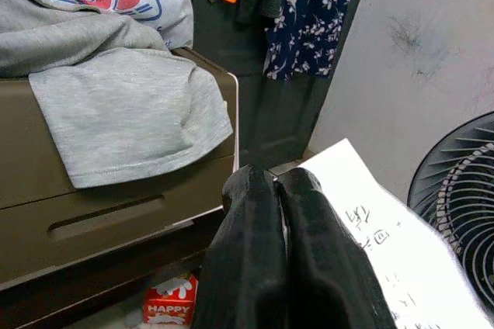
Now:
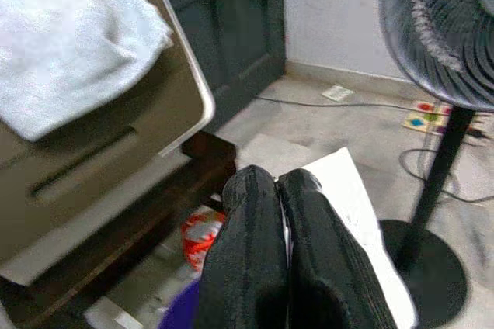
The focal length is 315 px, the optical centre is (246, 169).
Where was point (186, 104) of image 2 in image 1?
[215, 188]
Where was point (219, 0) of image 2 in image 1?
[271, 83]
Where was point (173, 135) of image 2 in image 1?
[193, 211]
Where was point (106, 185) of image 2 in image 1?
[115, 238]
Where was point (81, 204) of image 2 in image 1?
[86, 249]
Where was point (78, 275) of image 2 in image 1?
[45, 308]
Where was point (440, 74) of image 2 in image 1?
hidden
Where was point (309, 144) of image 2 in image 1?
hidden
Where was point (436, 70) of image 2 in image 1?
hidden
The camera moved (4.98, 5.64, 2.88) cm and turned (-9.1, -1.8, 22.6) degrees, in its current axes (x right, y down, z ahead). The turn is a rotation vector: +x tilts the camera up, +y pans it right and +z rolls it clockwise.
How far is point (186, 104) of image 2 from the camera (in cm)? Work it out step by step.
In image 1: (215, 188)
Lens distortion: small
Without the rotation = (215, 188) rotated by (9.1, 1.8, -22.6) degrees = (225, 148)
Parallax in y = 148 − 104 = 44 px
Pixels from centre = 148 − 169 = -21 px
Depth = (focal length × move down − pixels from centre × move ahead) ÷ parallax = (315 × 5.64 − (-21) × 2.88) ÷ 44 = (1776.6 − (-60.48)) ÷ 44 = 1837.08 ÷ 44 = 41.8 cm
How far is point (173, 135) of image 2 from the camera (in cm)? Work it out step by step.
In image 1: (193, 211)
Lens distortion: small
Without the rotation = (193, 211) rotated by (9.1, 1.8, -22.6) degrees = (214, 177)
Parallax in y = 177 − 135 = 42 px
Pixels from centre = 177 − 169 = 8 px
Depth = (focal length × move down − pixels from centre × move ahead) ÷ parallax = (315 × 5.64 − 8 × 2.88) ÷ 42 = (1776.6 − 23.04) ÷ 42 = 1753.56 ÷ 42 = 41.8 cm
